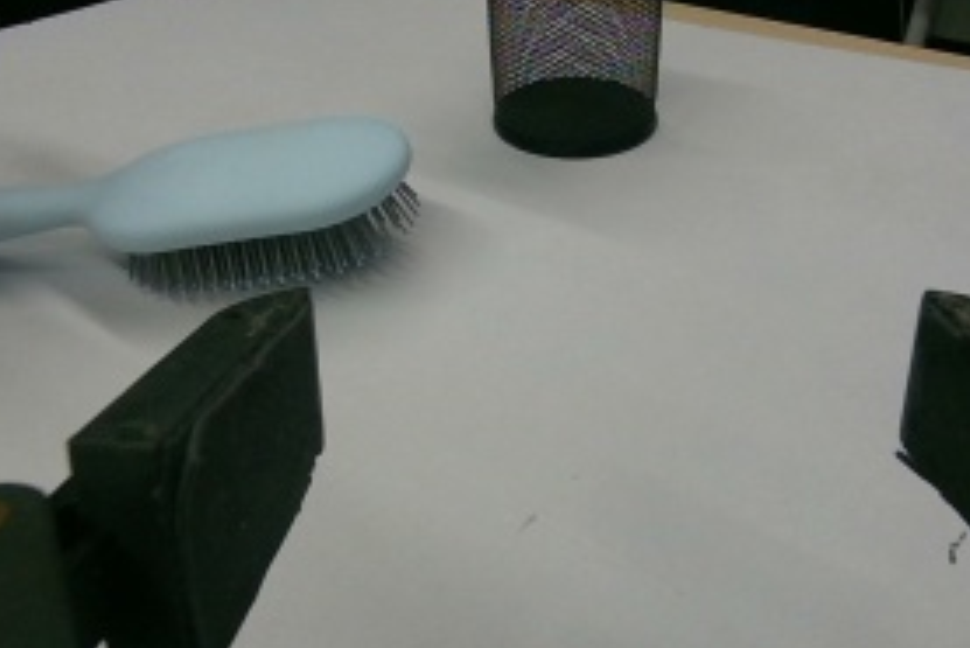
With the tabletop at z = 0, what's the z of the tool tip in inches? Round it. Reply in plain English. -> To bring its tips level with the tabletop, the hand must descend 4 inches.
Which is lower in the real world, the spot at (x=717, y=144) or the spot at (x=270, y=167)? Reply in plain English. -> Of the spot at (x=717, y=144) and the spot at (x=270, y=167), the spot at (x=717, y=144) is lower.
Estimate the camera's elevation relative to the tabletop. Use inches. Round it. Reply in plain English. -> The lens's height over the tabletop is 7 inches.
